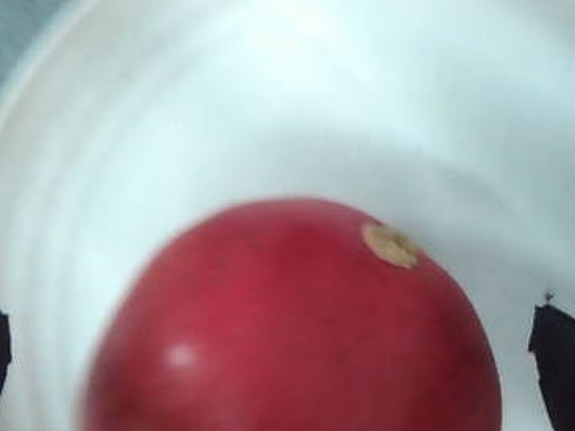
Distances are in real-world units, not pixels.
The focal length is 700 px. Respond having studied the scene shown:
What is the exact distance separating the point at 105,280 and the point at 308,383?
10.0 cm

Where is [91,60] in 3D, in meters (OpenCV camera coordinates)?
(-0.050, -0.040, 0.178)

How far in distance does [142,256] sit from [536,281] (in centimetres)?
10.0

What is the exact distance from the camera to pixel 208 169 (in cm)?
18.9

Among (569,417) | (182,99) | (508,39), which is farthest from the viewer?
(182,99)

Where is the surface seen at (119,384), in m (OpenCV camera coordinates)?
(-0.028, 0.028, 0.118)

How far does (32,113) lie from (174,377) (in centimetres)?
9.7

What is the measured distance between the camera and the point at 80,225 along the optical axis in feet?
0.623

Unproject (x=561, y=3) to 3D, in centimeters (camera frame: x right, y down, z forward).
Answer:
(6.1, -4.7, 15.7)

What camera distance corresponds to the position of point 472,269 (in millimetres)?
173

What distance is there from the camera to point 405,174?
17.7 cm

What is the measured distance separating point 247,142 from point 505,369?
0.084 meters

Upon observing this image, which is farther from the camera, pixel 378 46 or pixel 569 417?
pixel 378 46

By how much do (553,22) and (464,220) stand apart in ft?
0.165

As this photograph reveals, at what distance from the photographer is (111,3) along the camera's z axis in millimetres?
174

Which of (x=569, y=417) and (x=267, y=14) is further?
(x=267, y=14)

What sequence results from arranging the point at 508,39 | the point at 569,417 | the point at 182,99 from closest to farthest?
the point at 569,417, the point at 508,39, the point at 182,99

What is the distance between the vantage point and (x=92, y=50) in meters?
0.178

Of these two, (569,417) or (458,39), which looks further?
(458,39)

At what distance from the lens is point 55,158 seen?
0.604ft

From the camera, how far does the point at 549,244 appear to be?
168 millimetres

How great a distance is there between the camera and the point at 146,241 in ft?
0.630
